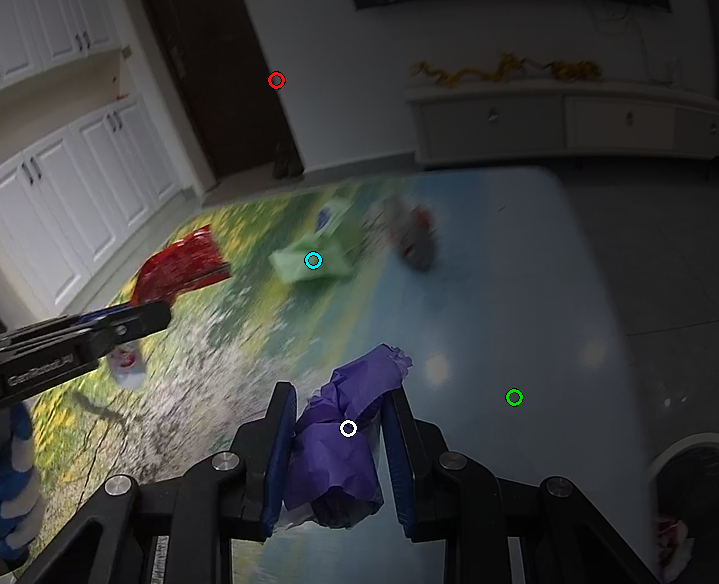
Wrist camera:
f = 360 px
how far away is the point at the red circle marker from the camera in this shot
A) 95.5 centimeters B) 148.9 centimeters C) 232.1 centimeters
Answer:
B
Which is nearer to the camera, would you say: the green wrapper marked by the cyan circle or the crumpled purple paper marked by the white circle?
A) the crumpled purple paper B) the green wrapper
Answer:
A
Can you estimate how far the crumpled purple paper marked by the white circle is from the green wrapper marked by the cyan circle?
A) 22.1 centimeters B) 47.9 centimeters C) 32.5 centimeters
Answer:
A
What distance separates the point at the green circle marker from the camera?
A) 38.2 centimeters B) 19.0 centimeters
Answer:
B
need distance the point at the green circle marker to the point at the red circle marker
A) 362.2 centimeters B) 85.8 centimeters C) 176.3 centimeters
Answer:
C
